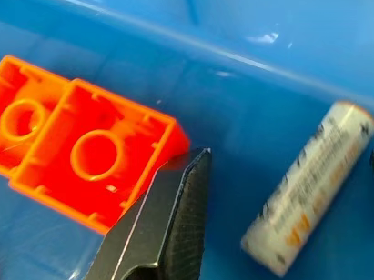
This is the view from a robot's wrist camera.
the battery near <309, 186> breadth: 0.014 metres
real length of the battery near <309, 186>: 0.050 metres
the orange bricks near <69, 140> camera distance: 0.103 metres
